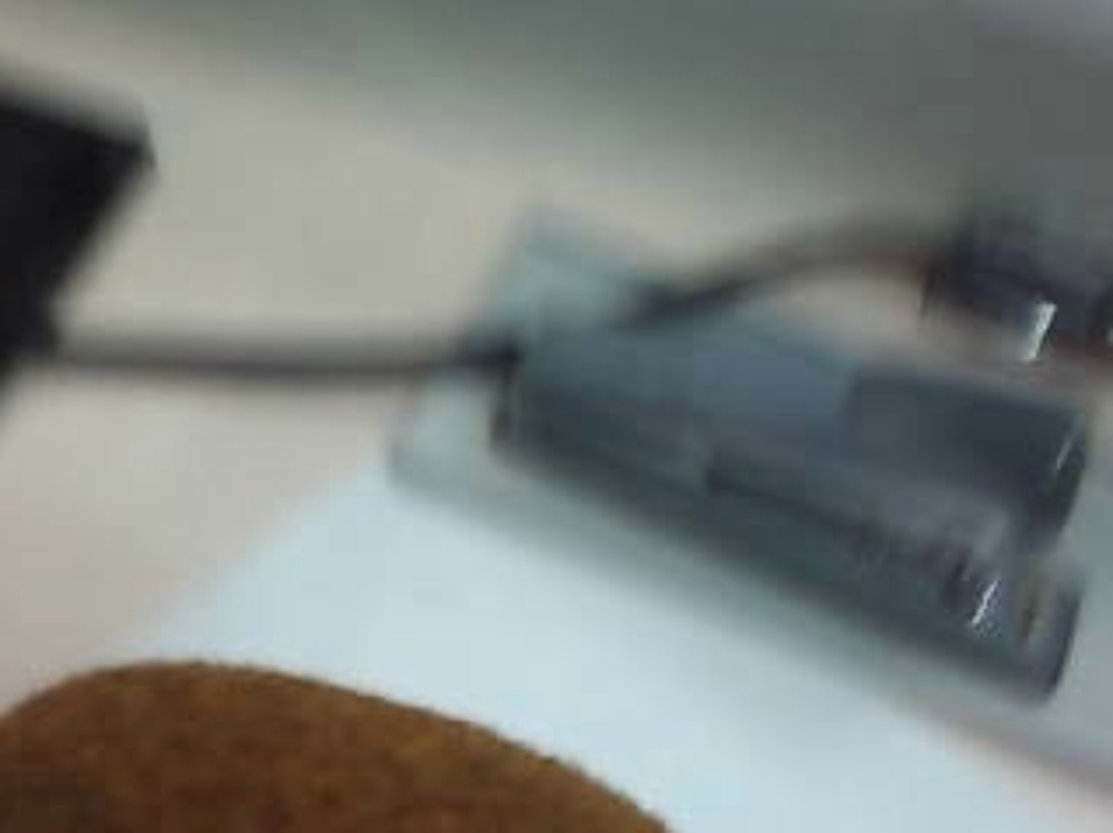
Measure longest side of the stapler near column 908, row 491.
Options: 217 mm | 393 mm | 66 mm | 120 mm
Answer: 120 mm
